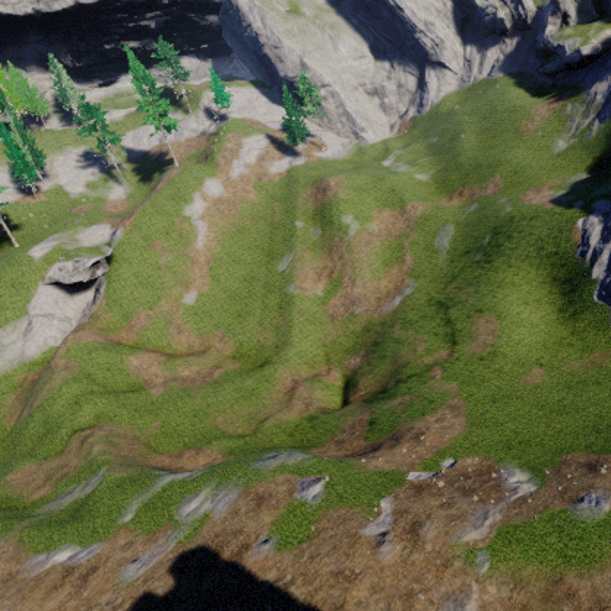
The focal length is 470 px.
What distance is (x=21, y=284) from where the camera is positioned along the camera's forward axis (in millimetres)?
56626

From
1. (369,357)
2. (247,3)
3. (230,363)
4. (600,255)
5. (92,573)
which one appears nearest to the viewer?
(92,573)

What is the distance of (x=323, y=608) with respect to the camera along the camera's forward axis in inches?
780

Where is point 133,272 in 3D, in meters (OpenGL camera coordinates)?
(-19.80, 4.18, -57.54)

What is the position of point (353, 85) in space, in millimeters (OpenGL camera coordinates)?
(8021, 36696, -74047)

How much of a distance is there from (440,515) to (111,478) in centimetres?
2177

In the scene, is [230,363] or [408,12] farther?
[408,12]

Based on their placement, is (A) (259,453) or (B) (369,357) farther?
(B) (369,357)

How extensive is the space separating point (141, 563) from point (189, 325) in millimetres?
30065

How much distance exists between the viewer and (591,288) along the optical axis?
33874 millimetres

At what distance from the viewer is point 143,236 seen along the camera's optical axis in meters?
60.6

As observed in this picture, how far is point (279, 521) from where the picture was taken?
2467 cm

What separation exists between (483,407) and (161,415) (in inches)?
1033

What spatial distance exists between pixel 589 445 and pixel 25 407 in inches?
1784

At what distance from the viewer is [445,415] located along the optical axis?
3070cm

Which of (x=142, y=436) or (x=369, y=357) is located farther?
(x=369, y=357)

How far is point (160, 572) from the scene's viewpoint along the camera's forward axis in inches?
973

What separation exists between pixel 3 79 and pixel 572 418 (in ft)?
283

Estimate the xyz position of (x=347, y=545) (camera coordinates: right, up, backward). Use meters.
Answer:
(2.01, -10.56, -21.94)

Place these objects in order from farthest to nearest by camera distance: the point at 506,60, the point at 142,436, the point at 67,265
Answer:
the point at 506,60 → the point at 67,265 → the point at 142,436

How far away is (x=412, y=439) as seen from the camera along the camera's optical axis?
96.8ft

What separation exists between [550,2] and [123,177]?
67470 millimetres

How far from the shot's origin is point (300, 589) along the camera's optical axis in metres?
21.0
